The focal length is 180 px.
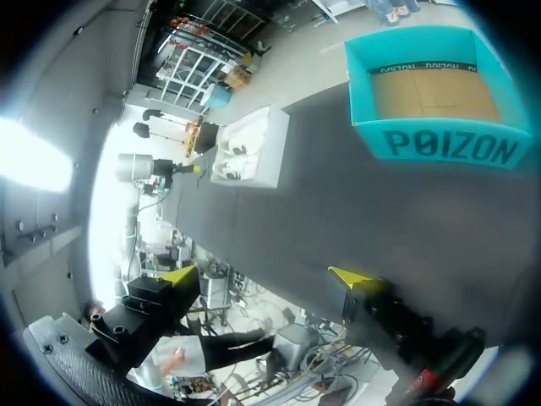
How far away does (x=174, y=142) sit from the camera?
416.3 cm

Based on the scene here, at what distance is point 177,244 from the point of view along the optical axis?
3.386 meters

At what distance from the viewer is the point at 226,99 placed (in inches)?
125.52

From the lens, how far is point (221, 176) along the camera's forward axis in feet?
2.721

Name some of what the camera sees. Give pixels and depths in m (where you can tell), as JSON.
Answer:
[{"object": "teal box", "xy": [434, 148]}, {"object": "white shoebox", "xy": [249, 148], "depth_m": 0.708}]

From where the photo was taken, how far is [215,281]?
1955mm

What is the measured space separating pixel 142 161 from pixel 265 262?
575 millimetres

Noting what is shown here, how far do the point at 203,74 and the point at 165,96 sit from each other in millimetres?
1490

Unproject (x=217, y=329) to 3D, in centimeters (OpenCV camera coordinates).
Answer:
(-73.2, 194.3, 220.3)

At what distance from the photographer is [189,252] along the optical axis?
3175 millimetres

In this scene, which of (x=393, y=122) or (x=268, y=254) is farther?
(x=268, y=254)

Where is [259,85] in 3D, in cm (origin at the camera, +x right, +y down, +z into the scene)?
(-9.5, -194.6, 245.7)

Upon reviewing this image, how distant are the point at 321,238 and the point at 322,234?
11mm

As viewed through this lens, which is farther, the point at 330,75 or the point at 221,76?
the point at 221,76

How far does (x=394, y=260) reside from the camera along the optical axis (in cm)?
29.3

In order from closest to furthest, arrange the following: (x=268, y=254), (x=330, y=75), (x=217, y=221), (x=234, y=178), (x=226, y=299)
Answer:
(x=268, y=254) < (x=234, y=178) < (x=217, y=221) < (x=330, y=75) < (x=226, y=299)

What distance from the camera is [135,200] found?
561 mm

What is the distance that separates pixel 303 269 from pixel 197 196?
1051mm
